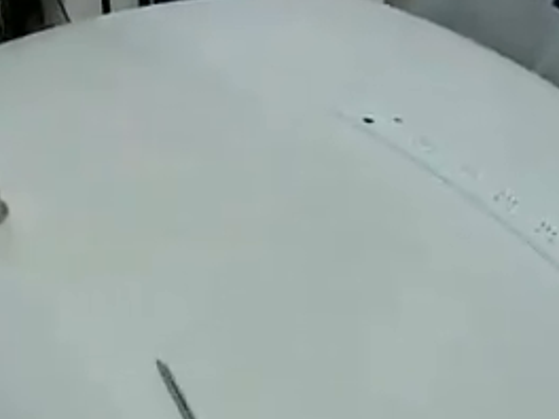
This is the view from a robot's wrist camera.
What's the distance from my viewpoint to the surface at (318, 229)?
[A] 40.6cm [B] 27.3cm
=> B
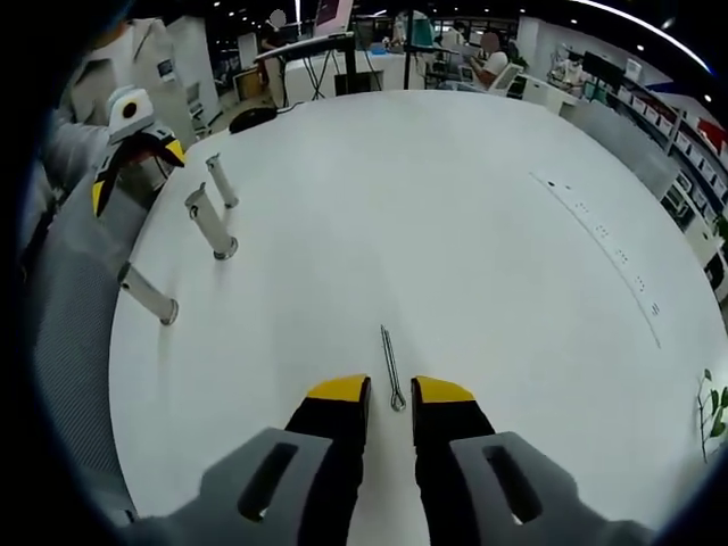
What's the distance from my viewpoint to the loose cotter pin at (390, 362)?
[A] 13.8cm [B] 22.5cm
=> A
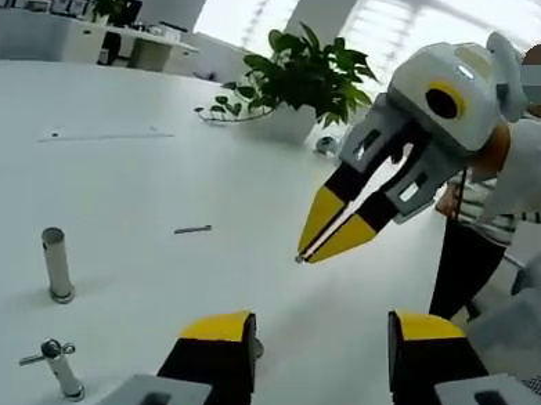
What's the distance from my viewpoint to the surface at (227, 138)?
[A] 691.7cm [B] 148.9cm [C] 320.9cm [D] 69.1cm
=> D
